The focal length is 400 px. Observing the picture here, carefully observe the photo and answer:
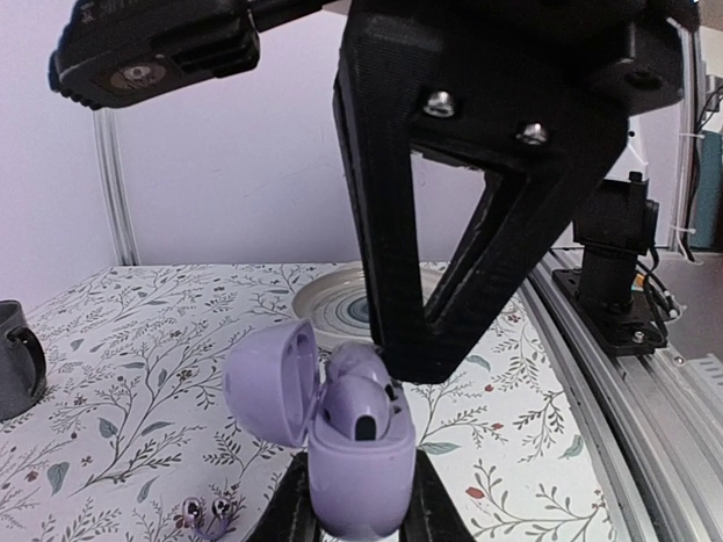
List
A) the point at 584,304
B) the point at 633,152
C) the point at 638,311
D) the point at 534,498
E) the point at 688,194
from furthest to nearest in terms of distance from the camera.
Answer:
the point at 688,194, the point at 584,304, the point at 638,311, the point at 633,152, the point at 534,498

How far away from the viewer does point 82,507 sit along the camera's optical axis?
177 mm

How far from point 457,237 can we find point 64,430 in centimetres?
55.4

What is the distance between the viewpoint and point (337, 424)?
67mm

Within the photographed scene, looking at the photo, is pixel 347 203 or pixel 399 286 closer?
pixel 399 286

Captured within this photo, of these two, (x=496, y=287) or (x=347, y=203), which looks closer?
(x=496, y=287)

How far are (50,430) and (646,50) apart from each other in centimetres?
40.2

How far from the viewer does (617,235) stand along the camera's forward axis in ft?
1.044

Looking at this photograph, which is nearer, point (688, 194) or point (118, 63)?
point (118, 63)

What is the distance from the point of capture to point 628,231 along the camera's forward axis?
30.8 centimetres

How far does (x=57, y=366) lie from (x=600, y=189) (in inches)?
22.92

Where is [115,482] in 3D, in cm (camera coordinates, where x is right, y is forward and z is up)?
(-16.3, 20.2, -14.1)

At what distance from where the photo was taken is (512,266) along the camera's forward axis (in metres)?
0.084

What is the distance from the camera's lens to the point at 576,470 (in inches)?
7.74

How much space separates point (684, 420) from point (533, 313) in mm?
205

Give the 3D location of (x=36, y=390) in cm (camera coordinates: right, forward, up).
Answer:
(-29.1, 26.1, -10.8)

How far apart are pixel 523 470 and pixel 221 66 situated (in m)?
0.249

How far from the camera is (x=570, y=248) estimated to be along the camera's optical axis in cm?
58.0

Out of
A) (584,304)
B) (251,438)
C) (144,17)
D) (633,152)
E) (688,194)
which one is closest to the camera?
(144,17)

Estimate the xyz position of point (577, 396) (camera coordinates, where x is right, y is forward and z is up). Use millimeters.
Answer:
(166, 264, -97)

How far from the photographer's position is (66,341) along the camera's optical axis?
0.385m

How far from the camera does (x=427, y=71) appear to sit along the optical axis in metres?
0.063
